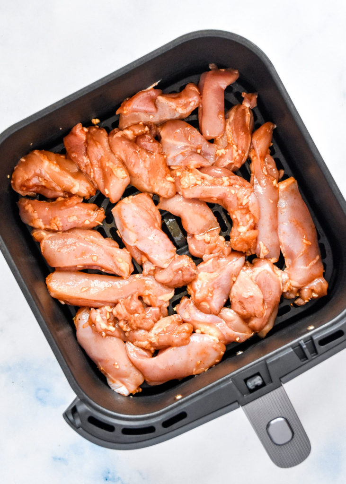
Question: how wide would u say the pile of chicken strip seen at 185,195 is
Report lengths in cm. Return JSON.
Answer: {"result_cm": 21.5}

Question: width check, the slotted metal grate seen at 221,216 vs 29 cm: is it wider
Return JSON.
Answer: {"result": false}

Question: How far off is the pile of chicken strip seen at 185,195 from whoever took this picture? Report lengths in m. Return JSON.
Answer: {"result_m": 0.502}

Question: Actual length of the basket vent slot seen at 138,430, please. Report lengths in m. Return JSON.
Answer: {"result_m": 0.023}

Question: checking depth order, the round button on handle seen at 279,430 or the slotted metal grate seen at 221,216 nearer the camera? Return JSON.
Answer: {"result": "round button on handle"}

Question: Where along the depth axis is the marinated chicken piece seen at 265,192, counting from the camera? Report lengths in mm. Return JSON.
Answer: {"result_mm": 510}

